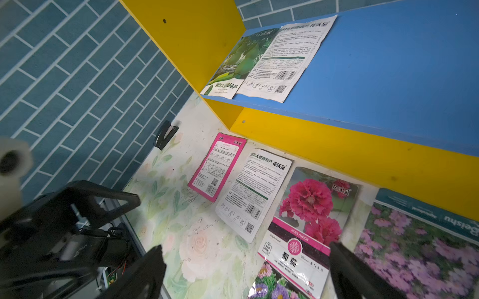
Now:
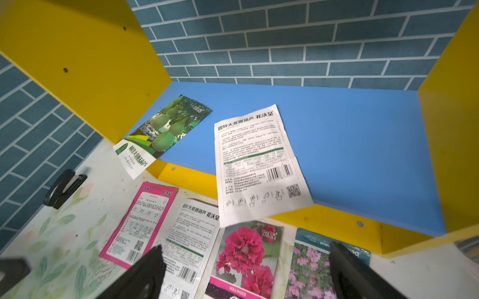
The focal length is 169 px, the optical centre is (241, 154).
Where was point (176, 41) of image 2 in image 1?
out of view
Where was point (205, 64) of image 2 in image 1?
[279, 9]
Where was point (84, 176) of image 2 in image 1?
[177, 127]
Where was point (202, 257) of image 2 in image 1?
[266, 199]
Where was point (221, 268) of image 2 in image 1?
[285, 212]
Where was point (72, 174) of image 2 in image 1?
[169, 124]
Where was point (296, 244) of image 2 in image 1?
[375, 204]
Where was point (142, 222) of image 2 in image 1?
[217, 164]
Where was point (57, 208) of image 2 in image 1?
[161, 150]
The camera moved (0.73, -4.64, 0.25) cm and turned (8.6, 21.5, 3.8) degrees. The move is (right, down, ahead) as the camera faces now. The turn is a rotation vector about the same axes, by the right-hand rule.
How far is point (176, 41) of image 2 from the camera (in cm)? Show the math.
Same point in image 1: out of view, so can't triangulate
Depth by eye: about 52.9 cm
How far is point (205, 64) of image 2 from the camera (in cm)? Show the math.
Same point in image 1: (279, 9)
Lens distortion: small, but non-square pixels can throw off triangulation
Depth by eye: about 56.4 cm
